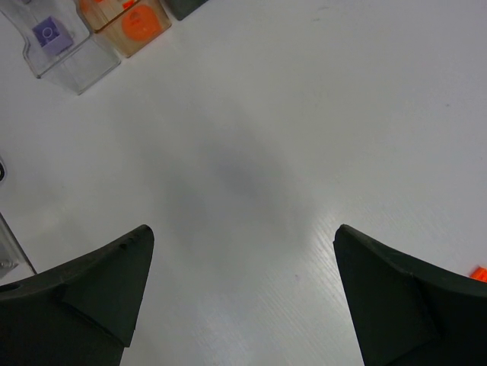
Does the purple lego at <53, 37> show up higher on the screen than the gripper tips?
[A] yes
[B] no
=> A
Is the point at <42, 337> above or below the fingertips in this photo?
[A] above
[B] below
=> B
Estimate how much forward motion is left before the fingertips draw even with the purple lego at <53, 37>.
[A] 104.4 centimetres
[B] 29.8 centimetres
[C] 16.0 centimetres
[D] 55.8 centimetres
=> B
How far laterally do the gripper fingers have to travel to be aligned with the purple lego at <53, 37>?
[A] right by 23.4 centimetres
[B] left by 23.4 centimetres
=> B
